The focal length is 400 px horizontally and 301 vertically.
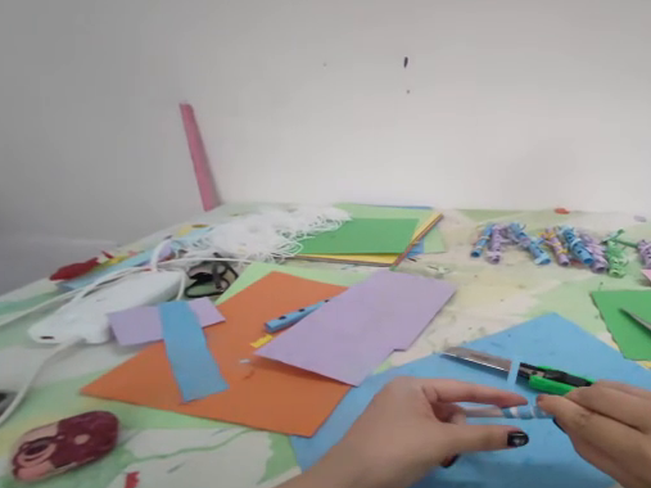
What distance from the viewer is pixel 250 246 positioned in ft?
2.217

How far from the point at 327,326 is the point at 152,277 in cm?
26.4

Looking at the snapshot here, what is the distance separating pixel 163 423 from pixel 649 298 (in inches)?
20.42

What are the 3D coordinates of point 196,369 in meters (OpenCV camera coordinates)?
(-0.111, 0.154, 0.426)

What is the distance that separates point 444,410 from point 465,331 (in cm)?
18.5

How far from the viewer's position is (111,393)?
41.6 centimetres

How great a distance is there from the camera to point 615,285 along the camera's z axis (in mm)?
440

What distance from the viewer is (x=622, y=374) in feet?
0.952

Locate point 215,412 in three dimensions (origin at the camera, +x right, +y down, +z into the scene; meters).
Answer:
(-0.084, 0.180, 0.364)

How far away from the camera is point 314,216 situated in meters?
0.764

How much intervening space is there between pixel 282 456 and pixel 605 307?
1.242ft

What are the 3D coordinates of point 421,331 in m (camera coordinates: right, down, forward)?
(0.096, 0.122, 0.417)

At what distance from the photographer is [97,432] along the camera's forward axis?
13.93 inches

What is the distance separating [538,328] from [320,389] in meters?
0.231

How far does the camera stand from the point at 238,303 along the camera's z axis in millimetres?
535

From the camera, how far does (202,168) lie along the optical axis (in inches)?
40.24

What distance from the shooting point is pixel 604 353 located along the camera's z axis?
0.324m
